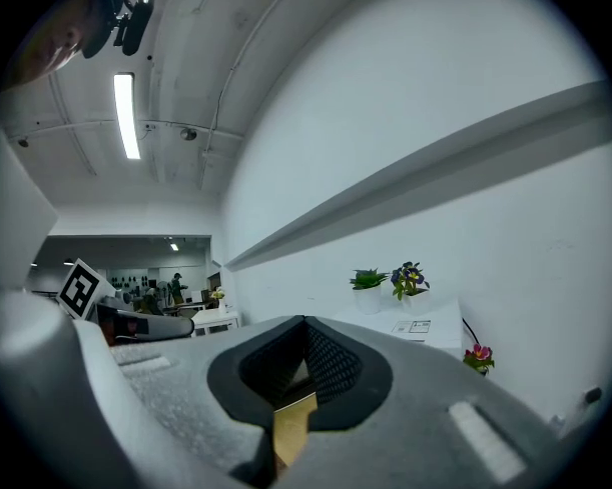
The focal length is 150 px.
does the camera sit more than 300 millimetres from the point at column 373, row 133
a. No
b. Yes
b. Yes
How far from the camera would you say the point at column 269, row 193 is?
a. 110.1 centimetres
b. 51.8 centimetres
a. 110.1 centimetres
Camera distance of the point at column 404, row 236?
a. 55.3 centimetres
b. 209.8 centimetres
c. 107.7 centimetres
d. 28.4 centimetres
a. 55.3 centimetres
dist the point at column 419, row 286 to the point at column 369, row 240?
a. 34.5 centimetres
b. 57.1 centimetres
a. 34.5 centimetres
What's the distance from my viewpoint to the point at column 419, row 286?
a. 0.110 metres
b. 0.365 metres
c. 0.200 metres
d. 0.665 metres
b. 0.365 metres
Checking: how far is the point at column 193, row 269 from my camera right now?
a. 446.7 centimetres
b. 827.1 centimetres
a. 446.7 centimetres
